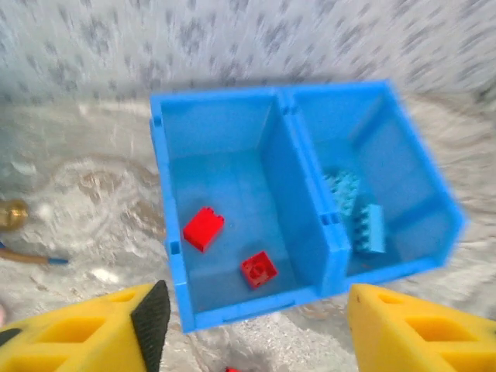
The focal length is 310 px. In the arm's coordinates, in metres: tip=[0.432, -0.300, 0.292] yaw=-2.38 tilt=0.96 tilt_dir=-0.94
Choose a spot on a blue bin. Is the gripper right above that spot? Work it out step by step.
Blue bin: at (249, 154)
Spot straight below the gripper: (210, 338)
Gap right in the picture ~ 0.039 m
Gap up in the picture ~ 0.239 m
Picture right, in the arm's axes = (cos(yaw), sin(yaw)) = (cos(-2.38), sin(-2.38)) = (-0.724, -0.690)
Picture up, in the arm's axes = (-sin(yaw), cos(yaw)) = (0.690, -0.724)
Move = gap right * picture right + gap up * picture up = 0.039 * (-0.724, -0.690) + 0.239 * (0.690, -0.724) = (0.137, -0.200) m
Target = tip + move = (0.432, -0.300) + (0.137, -0.200) = (0.569, -0.500) m
Distance to move = sqrt(0.137**2 + (-0.200)**2) = 0.242 m
Lined up (within 0.02 m)? 0.242 >= 0.02, so no
